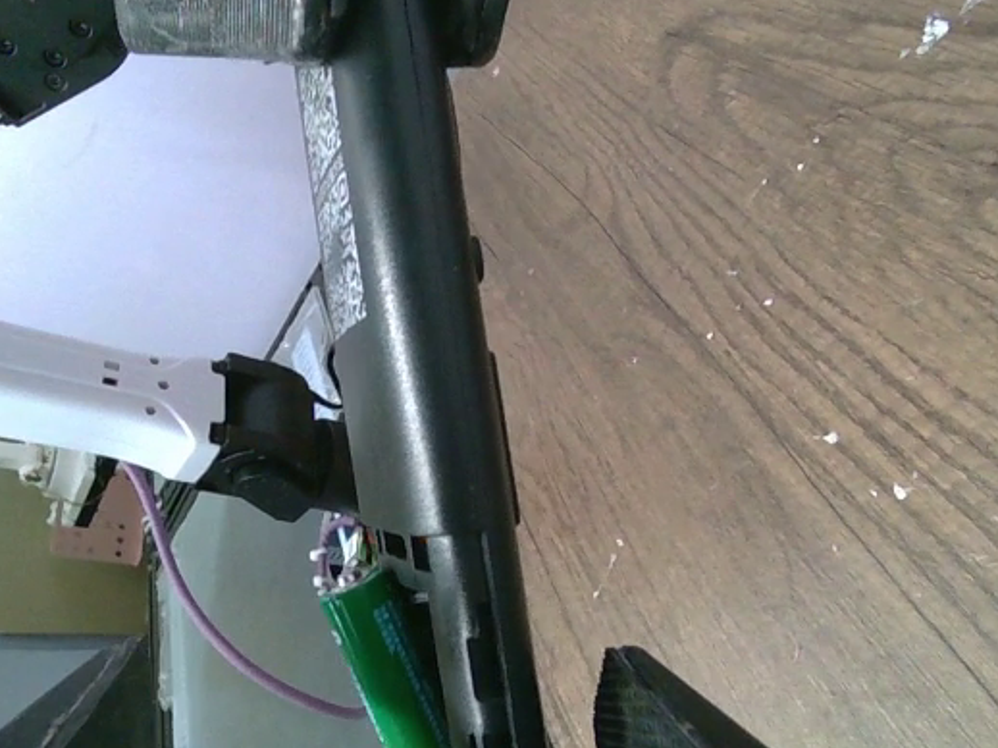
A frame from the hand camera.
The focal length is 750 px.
The end effector points straight at the green battery near [365, 608] after shifting 0.5 centimeters left and 0.6 centimeters up.
In the gripper's forward direction, the gap from the tips to the green battery near [365, 608] measures 0.9 centimeters.
